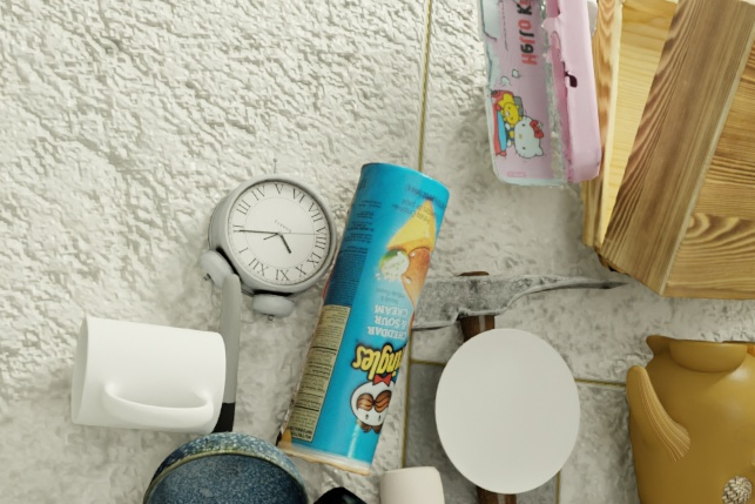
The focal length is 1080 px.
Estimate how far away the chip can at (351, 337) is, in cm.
81.9
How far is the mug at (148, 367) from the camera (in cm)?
73.9
